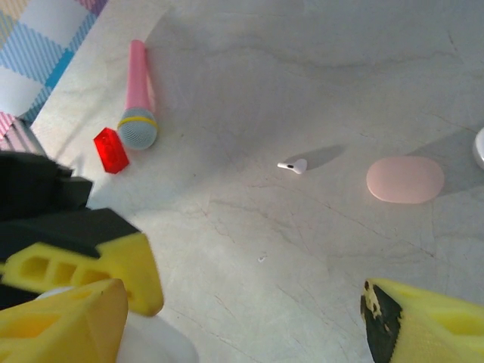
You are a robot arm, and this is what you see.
Input: Which direction, as seen by the camera, would carry the loose earbud at pixel (294, 165) away from the red brick at pixel (110, 150) rather than toward it: right or left?
Output: right
Input: Where should a text box go to avoid covering the toy microphone at pixel (138, 91), right or left?
Output: right
Input: Which direction, left or right, is a sideways-moving arm going if it passes over the toy microphone at pixel (138, 91) before the loose earbud at pixel (294, 165)?
Output: right
Input: Which thirds line would the closed pink case at pixel (406, 181) have to cross the centre of the frame to reach: left or right?
Output: left
Input: If the robot kept only the left half of the image, would the closed pink case at pixel (406, 181) still be visible?
Output: no
